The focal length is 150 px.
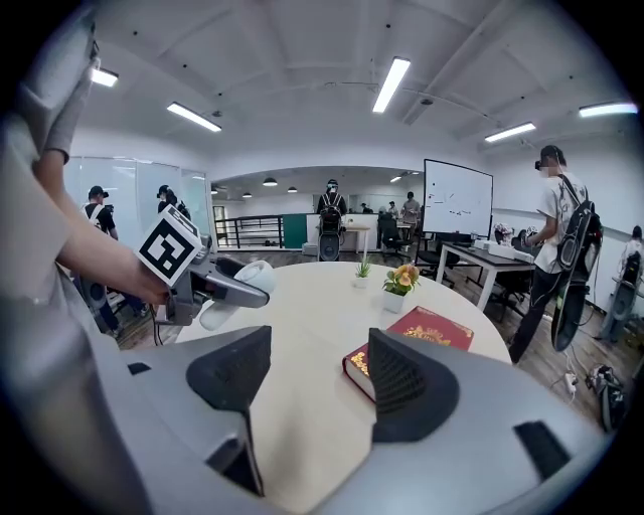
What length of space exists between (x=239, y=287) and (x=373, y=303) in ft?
1.46

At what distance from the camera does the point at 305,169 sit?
11.664ft

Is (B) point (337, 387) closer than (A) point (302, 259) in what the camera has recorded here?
Yes

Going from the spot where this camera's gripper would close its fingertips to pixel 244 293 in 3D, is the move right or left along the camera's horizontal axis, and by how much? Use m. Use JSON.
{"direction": "left", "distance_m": 0.101}

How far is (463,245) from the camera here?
133.9 cm

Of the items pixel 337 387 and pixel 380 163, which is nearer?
pixel 337 387

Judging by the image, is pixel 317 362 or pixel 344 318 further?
pixel 344 318

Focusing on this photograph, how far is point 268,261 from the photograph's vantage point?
3.36 meters

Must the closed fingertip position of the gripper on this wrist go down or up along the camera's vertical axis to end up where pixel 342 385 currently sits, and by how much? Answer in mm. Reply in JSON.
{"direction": "down", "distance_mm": 192}

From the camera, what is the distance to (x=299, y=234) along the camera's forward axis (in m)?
3.90

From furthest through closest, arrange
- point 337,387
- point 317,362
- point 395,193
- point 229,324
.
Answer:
1. point 395,193
2. point 229,324
3. point 317,362
4. point 337,387

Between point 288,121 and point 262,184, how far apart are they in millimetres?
2340

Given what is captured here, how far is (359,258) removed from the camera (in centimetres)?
340.2

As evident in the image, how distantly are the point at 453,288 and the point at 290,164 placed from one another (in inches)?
162.63

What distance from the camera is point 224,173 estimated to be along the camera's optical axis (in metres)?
3.39

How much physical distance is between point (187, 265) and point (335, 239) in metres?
2.31

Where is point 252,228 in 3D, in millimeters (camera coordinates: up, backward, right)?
(816, -4450, -2186)

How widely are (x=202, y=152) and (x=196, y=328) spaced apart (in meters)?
5.05

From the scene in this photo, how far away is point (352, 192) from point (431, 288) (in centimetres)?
488.6

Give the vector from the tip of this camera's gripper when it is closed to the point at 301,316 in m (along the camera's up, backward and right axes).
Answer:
(-0.134, -0.336, -0.057)

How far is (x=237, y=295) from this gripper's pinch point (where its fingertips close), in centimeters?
13.7

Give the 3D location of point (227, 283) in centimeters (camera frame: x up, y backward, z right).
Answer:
(-3.8, -18.3, -12.6)

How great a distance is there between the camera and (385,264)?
9.820ft

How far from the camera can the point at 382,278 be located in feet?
2.33

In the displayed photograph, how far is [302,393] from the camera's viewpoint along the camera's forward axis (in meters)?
0.22

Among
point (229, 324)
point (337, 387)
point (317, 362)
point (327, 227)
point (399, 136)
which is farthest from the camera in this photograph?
point (399, 136)

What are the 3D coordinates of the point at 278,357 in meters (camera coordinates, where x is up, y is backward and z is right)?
(-0.228, -0.294, -0.098)
